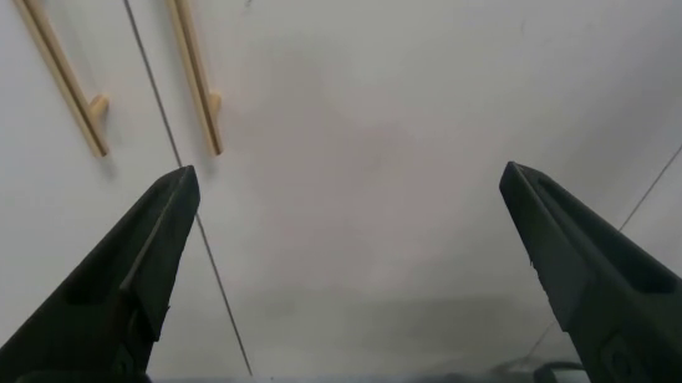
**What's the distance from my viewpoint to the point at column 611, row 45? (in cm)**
roughly 26.7 centimetres

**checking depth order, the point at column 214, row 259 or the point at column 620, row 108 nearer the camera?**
the point at column 620, row 108

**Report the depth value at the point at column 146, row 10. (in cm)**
roughly 22.9 centimetres

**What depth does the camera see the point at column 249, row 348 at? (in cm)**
roughly 53.5 centimetres

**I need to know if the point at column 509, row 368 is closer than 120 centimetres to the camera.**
yes

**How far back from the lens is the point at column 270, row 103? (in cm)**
roughly 27.8 centimetres

